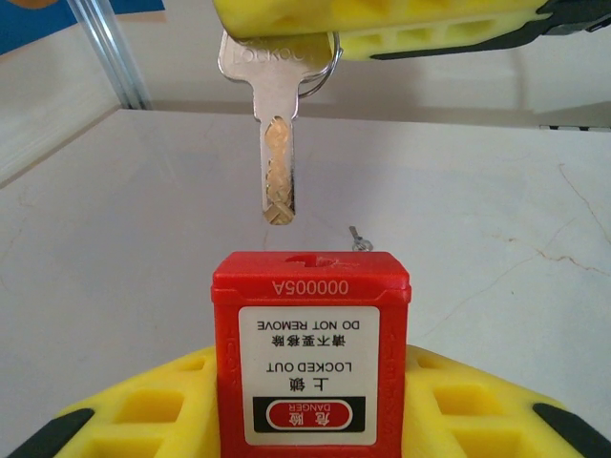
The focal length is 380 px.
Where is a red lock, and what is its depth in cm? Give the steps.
Position in the image: (312, 323)
Opposite edges: (217, 354), (404, 354)
Size in the image = 404 − 217 = 187 px
True size ≈ 3.7 cm
Depth = focal length × true size / size in the image = 380 × 3.7 / 187 = 7.5 cm
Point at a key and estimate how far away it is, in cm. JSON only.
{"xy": [277, 64], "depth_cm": 8.0}
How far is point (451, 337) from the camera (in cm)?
24.5
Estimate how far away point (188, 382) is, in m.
0.073
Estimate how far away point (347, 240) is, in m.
0.324
